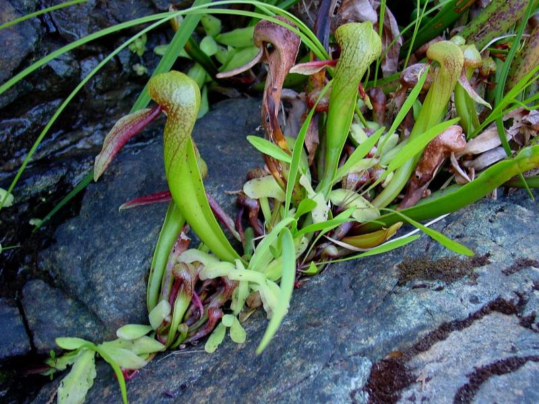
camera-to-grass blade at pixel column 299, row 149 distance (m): 0.607
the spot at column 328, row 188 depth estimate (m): 0.674
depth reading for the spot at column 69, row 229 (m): 0.729
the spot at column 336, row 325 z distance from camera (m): 0.598
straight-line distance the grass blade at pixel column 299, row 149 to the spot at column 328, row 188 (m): 0.083
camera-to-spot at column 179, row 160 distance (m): 0.596
